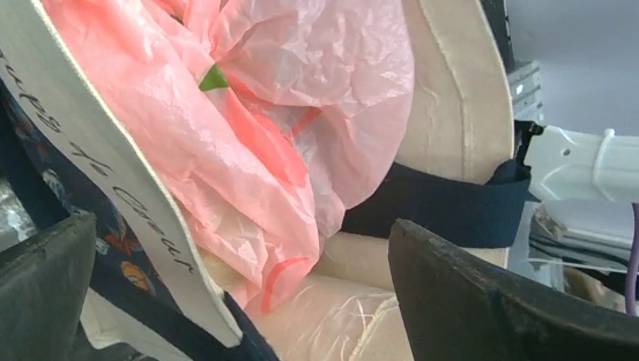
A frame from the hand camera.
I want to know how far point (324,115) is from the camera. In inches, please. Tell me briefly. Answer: The camera is separated from point (324,115) by 9.7 inches.
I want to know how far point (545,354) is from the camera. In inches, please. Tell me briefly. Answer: The camera is separated from point (545,354) by 3.1 inches.
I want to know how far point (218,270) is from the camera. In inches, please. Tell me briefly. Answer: The camera is separated from point (218,270) by 10.4 inches.
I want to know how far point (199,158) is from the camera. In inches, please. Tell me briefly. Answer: The camera is separated from point (199,158) by 8.4 inches.
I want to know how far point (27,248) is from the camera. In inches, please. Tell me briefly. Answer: The camera is separated from point (27,248) by 4.1 inches.
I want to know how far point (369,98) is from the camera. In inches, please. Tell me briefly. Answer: The camera is separated from point (369,98) by 9.3 inches.
